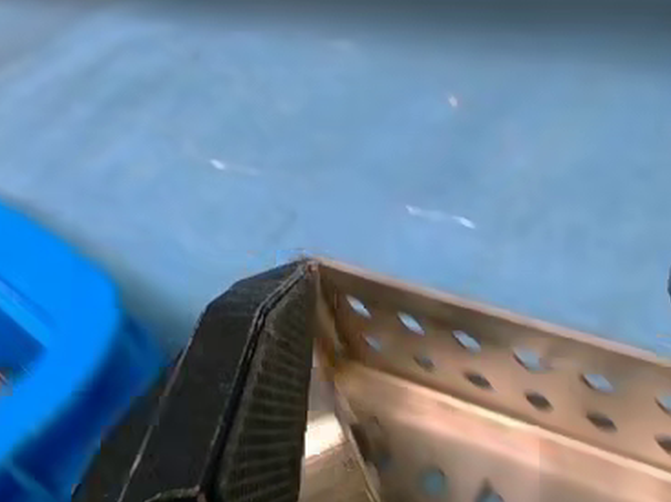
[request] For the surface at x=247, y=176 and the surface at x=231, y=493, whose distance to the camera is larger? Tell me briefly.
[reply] That would be the surface at x=247, y=176.
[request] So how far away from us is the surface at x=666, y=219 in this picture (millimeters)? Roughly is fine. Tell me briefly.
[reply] 178 millimeters, roughly.
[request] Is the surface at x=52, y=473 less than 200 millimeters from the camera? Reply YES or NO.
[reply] YES
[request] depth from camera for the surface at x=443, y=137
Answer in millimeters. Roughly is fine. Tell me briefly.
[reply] It's 231 millimeters away.
